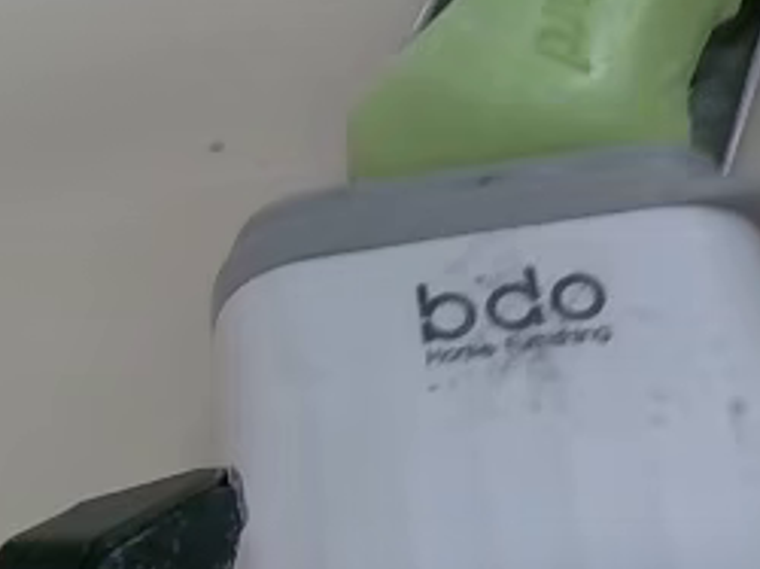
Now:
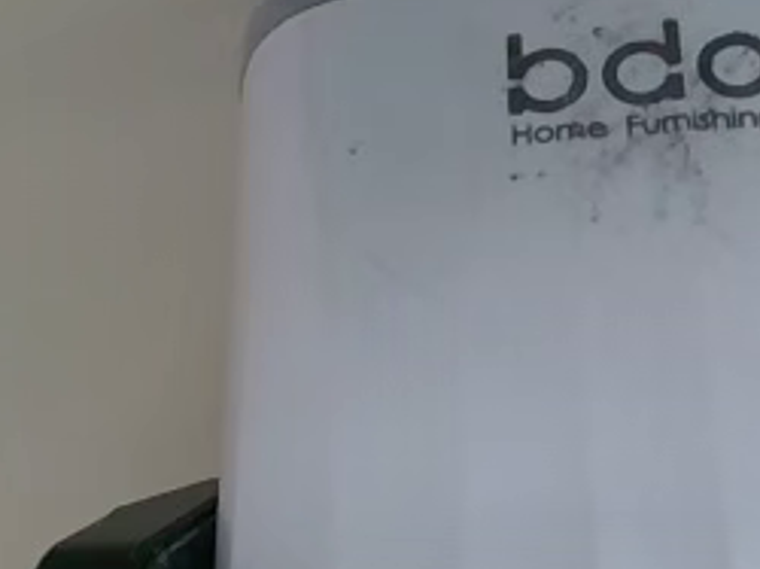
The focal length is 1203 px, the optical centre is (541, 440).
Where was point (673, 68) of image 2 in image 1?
[534, 302]
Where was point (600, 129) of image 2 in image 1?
[488, 349]
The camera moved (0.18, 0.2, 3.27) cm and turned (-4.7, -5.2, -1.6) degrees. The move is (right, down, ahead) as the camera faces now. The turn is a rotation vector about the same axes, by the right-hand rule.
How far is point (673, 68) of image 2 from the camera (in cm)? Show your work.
Same point in image 1: (534, 302)
Lens distortion: small
Without the rotation = (534, 302) rotated by (4.7, 5.2, 1.6) degrees = (649, 201)
Disparity in y = 201 - 68 = 133 px
Pixels from centre = 201 - 440 = -239 px
Depth = (focal length * move down - pixels from centre * move ahead) / disparity = (1203 * 0.2 - (-239) * 3.27) / 133 = (240.6 - (-781.53)) / 133 = 1022.13 / 133 = 7.7 cm
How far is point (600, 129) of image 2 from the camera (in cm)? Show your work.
Same point in image 1: (488, 349)
Lens distortion: small
Without the rotation = (488, 349) rotated by (4.7, 5.2, 1.6) degrees = (601, 249)
Disparity in y = 249 - 129 = 120 px
Pixels from centre = 249 - 440 = -191 px
Depth = (focal length * move down - pixels from centre * move ahead) / disparity = (1203 * 0.2 - (-191) * 3.27) / 120 = (240.6 - (-624.57)) / 120 = 865.17 / 120 = 7.2 cm
